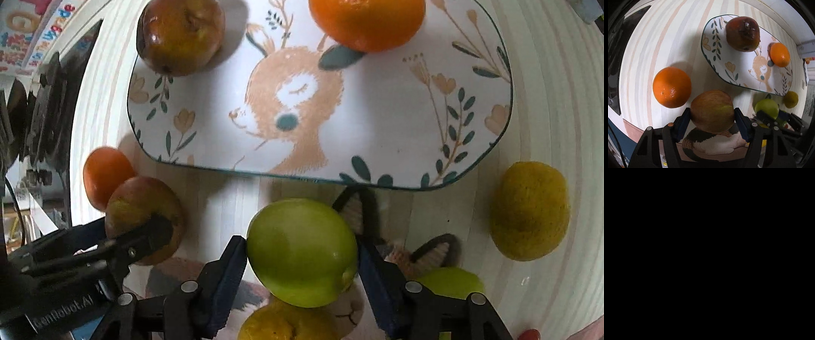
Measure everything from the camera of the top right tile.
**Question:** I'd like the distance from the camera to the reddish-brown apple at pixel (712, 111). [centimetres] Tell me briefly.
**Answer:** Along the camera's viewing axis, the reddish-brown apple at pixel (712, 111) is 8.8 centimetres out.

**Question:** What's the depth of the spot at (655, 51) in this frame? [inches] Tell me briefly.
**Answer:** The distance from the camera to the spot at (655, 51) is 4.8 inches.

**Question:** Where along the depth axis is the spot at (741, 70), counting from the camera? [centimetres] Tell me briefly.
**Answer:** The spot at (741, 70) lies at roughly 14.2 centimetres from the camera.

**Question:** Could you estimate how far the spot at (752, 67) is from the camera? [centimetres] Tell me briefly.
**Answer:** The depth of the spot at (752, 67) is 14.7 centimetres.

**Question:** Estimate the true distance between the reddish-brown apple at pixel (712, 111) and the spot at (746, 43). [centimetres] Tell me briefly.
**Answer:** The reddish-brown apple at pixel (712, 111) and the spot at (746, 43) are 10.2 centimetres apart.

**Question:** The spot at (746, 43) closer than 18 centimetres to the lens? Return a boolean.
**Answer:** True

